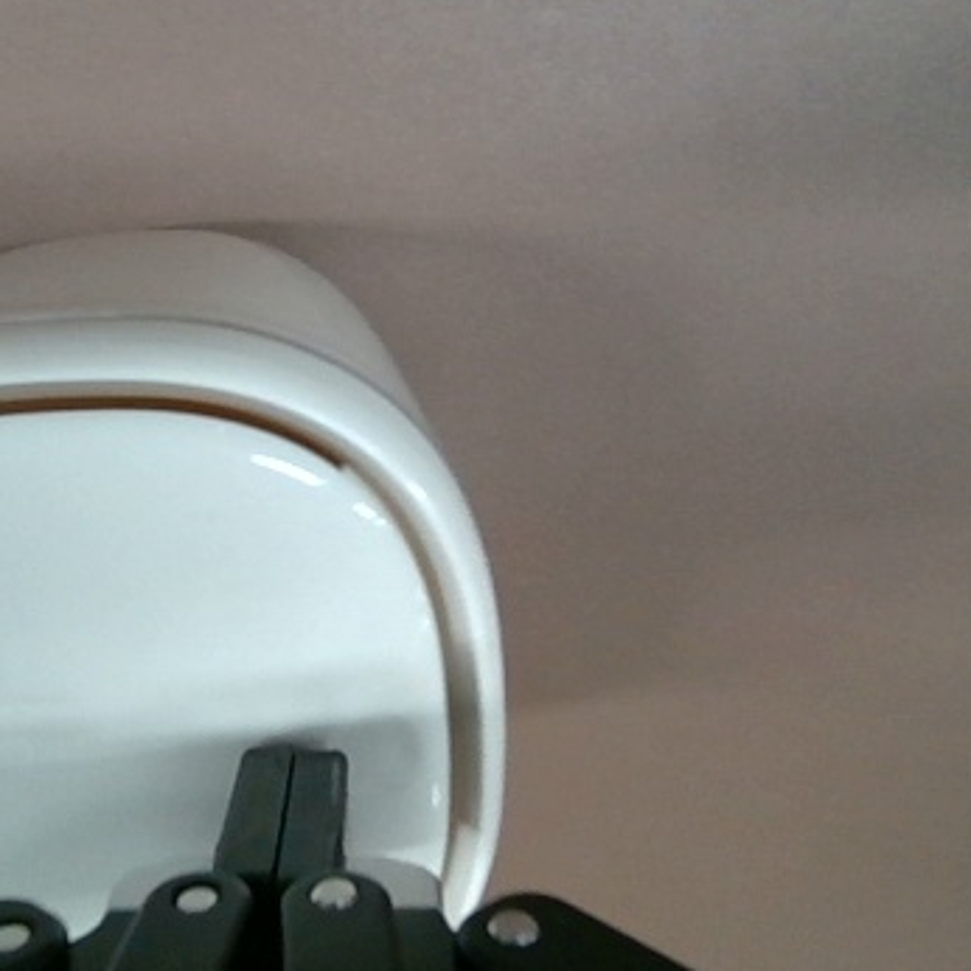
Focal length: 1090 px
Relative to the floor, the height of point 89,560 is 134 mm.
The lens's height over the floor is 268 mm.
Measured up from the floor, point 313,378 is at 127 mm.
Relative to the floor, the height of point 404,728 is 134 mm.
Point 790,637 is 0 mm above the floor.
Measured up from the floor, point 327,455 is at 132 mm.
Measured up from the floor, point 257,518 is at 134 mm.
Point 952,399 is 0 mm above the floor.
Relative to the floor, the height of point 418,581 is 133 mm.
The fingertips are 138 mm off the floor.
